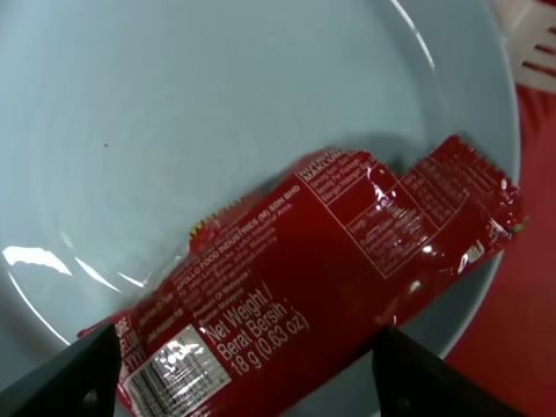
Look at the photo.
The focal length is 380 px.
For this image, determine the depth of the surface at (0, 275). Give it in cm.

It's about 12.2 centimeters away.

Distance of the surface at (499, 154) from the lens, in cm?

Somewhere near 10.9 centimeters.

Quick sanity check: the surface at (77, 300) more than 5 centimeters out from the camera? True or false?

True

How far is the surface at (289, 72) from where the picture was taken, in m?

Close to 0.124 meters.

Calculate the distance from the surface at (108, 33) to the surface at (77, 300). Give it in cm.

approx 9.2 centimeters

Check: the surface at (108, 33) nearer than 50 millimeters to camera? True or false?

False

